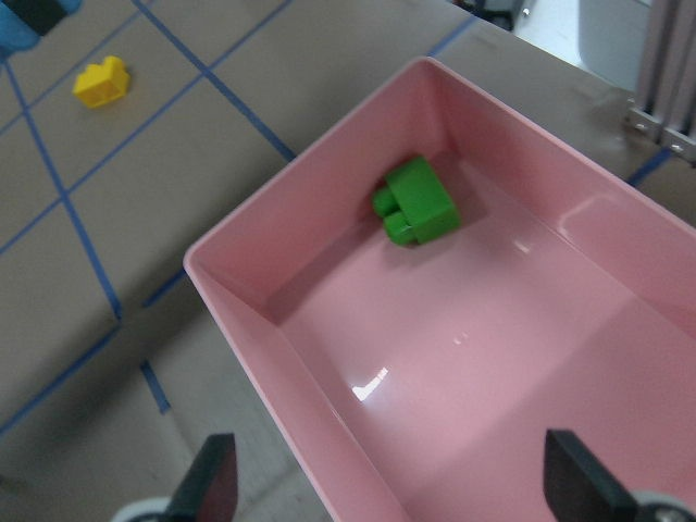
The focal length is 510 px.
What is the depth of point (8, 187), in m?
0.70
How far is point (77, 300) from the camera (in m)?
0.56
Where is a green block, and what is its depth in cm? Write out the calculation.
Pixel: (417, 209)
Edges: (394, 170), (432, 240)
Span in pixels = √((432 - 394)² + (240 - 170)²) = 80 px
Physical span ≈ 6.8 cm
Depth = focal length × physical span / span in pixels = 510 × 6.8 / 80 = 43.4 cm
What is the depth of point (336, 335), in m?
0.42
